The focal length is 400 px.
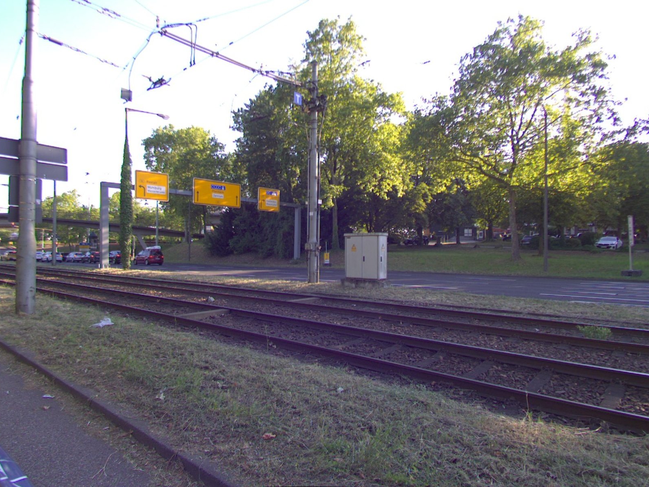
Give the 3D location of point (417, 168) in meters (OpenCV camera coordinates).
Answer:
(7.15, -5.68, 31.74)

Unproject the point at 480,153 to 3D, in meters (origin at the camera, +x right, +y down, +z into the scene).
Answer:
(11.37, -6.40, 30.02)

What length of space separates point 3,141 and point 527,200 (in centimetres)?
4029

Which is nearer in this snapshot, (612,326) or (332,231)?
(612,326)

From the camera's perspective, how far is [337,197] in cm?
4130

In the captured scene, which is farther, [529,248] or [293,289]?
[529,248]

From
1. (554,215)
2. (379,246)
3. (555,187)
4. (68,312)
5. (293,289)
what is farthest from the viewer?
(554,215)

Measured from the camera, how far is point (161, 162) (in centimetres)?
6605

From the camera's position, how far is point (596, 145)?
89.2 ft

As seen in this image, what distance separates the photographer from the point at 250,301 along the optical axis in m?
11.7

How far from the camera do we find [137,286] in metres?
16.3

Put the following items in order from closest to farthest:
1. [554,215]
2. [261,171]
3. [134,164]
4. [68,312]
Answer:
[68,312] → [134,164] → [554,215] → [261,171]

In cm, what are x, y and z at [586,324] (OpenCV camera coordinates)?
(494, 148, 788)

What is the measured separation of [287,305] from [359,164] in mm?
29901

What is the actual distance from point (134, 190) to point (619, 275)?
3056 cm

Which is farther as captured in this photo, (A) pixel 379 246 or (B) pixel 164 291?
(B) pixel 164 291

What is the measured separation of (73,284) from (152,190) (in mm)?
12414

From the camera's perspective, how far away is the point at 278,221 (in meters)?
45.9

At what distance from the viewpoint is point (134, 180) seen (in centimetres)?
2792

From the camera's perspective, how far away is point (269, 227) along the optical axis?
45.7 m

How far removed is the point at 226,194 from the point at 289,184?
17672mm

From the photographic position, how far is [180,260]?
55.3 meters

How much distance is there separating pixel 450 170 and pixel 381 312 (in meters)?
24.6
